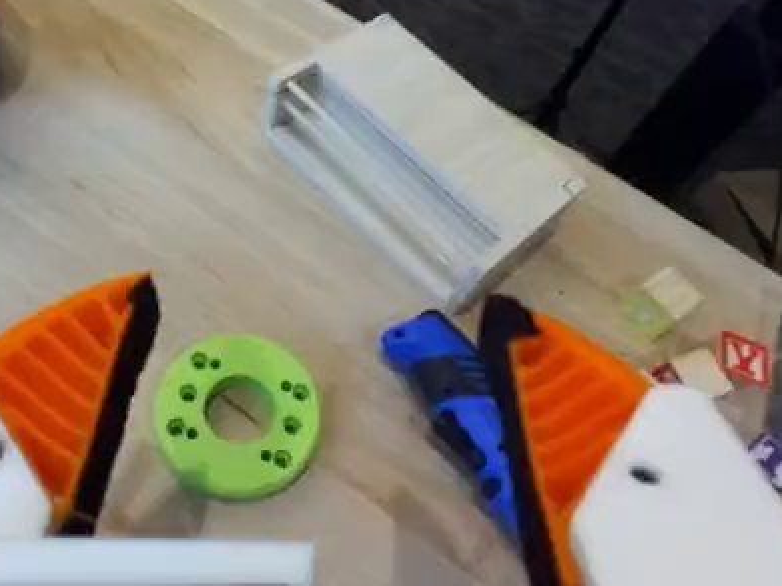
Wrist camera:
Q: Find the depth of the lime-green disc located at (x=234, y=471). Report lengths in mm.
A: Roughly 368 millimeters
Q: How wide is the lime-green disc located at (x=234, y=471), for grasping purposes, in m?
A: Roughly 0.085 meters
